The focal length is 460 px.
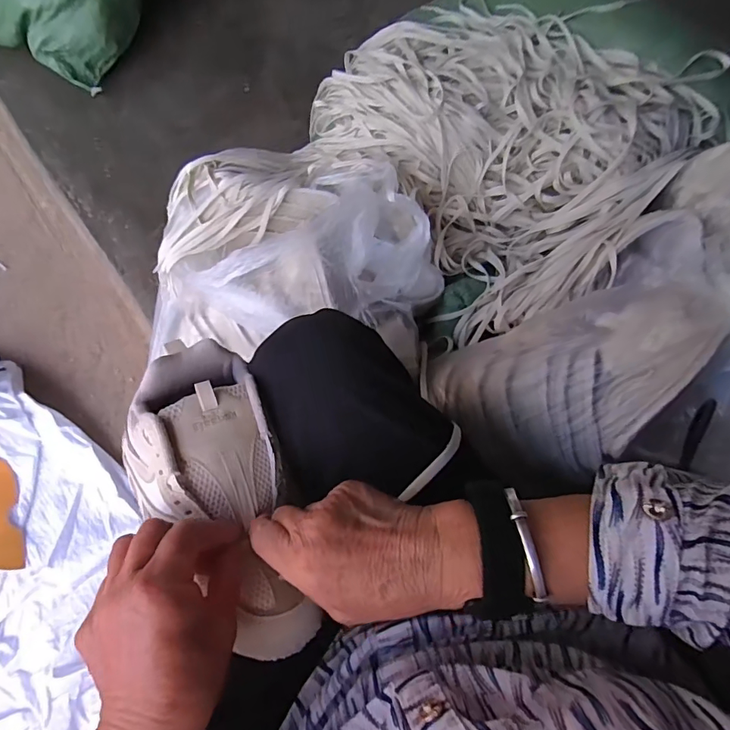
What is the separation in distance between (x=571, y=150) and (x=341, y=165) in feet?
0.921

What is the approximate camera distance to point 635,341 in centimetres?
44.7

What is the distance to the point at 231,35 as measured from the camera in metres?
1.023

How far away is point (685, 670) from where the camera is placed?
30.3 cm

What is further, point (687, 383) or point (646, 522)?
point (687, 383)

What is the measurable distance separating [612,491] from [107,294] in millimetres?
877

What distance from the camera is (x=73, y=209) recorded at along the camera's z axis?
2.924 ft

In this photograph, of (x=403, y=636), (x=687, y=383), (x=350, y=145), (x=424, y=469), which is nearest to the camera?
(x=403, y=636)

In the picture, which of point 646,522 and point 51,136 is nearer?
point 646,522

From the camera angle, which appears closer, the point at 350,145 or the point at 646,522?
the point at 646,522

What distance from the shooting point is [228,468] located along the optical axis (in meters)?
0.315

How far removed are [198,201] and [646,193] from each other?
0.541 m

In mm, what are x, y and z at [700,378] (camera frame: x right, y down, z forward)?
(307, 13, 431)

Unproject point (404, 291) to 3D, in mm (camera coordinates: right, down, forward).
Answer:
(51, -96, 608)

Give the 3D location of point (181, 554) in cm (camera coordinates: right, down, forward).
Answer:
(-10.6, 10.9, 25.6)

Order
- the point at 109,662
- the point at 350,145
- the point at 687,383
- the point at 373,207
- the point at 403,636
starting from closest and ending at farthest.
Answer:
the point at 109,662, the point at 403,636, the point at 687,383, the point at 373,207, the point at 350,145

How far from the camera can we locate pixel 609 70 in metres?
0.583

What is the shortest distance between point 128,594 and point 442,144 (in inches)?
22.95

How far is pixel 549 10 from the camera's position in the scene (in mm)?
620

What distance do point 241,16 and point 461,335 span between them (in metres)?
0.909

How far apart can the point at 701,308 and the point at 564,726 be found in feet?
1.276

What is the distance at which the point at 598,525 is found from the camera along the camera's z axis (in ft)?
0.803

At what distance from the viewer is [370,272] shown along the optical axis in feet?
2.118
